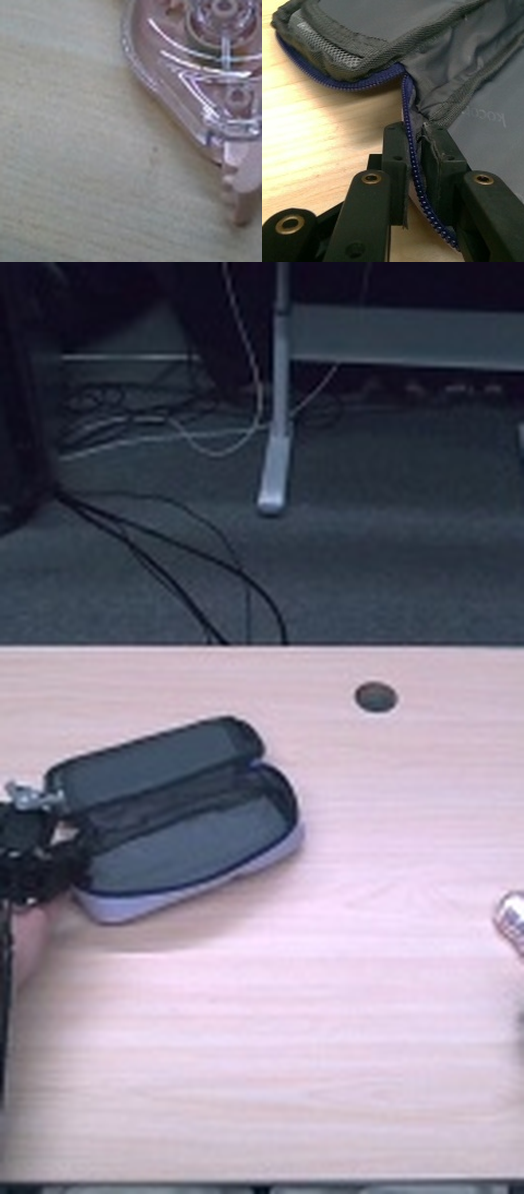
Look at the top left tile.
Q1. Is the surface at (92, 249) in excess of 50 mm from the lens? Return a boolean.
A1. True

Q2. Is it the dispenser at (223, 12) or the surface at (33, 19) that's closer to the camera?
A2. The dispenser at (223, 12)

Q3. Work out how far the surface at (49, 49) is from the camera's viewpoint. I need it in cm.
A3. About 13.5 cm

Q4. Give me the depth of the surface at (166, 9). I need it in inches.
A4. About 4.8 in

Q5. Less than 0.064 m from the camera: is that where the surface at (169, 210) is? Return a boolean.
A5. False

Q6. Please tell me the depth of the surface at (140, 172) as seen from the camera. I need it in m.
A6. About 0.115 m

